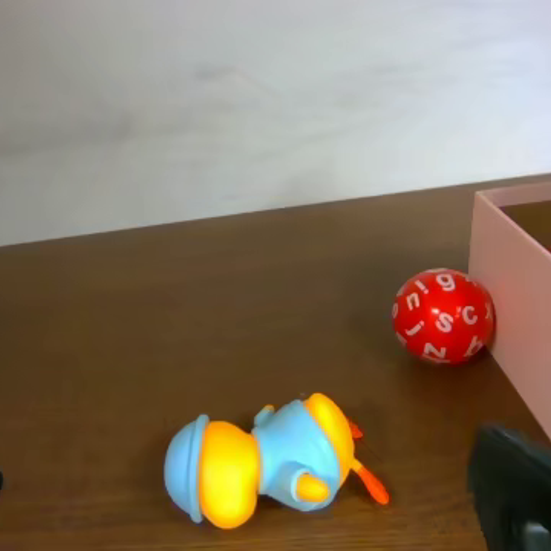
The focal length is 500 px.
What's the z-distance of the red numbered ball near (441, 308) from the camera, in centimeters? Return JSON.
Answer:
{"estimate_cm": 31.8}
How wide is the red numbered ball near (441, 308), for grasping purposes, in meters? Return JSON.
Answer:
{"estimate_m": 0.062}
